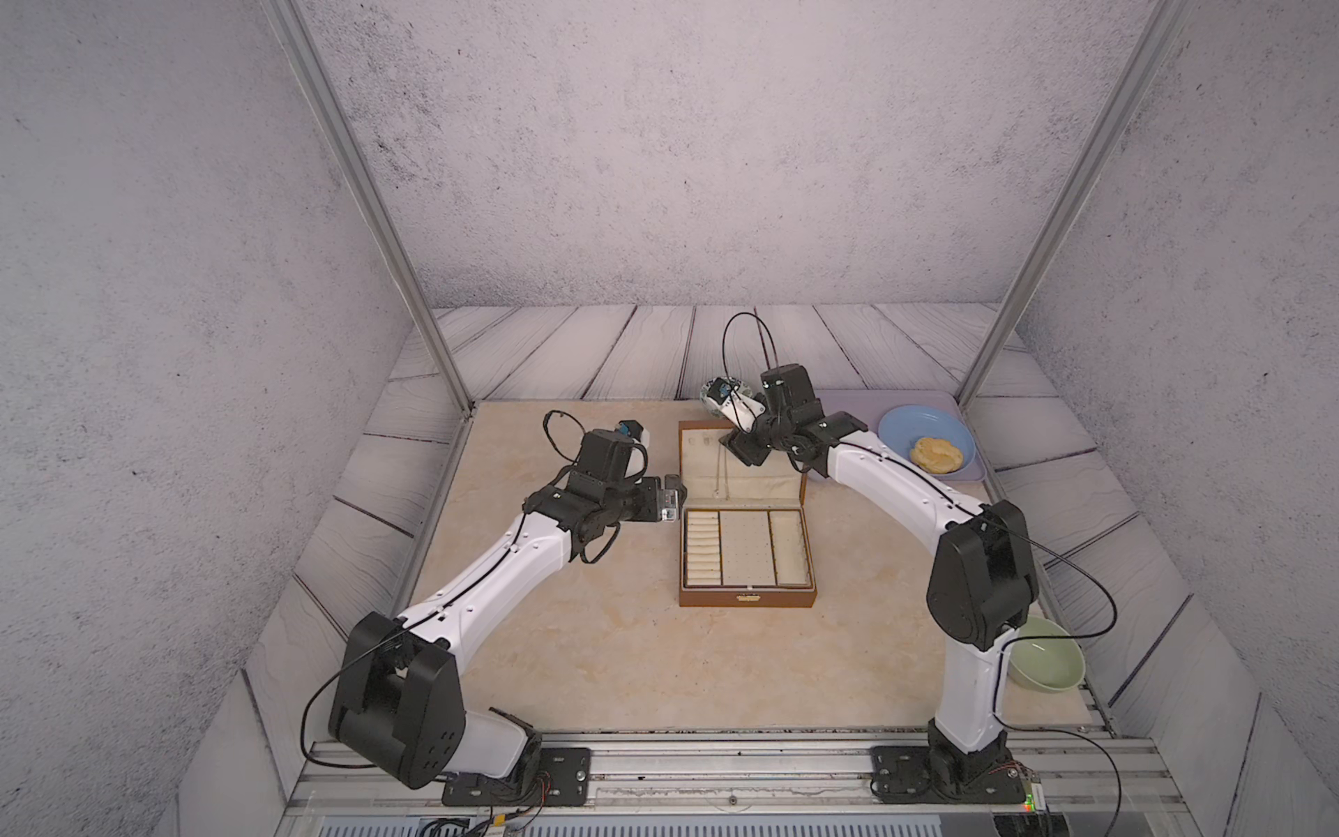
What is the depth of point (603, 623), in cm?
89.5
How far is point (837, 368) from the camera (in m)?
1.20
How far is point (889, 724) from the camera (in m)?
0.79
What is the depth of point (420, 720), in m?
0.41
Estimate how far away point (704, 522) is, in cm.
95.8
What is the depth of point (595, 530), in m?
0.62
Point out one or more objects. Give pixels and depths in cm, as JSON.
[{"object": "yellow pastry bun", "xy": [933, 455], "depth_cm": 108.3}]
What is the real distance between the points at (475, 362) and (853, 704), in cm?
100.4
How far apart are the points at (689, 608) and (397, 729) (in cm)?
55.2
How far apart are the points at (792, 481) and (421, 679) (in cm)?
69.7
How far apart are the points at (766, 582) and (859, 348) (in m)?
0.58
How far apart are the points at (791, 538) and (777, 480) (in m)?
0.11
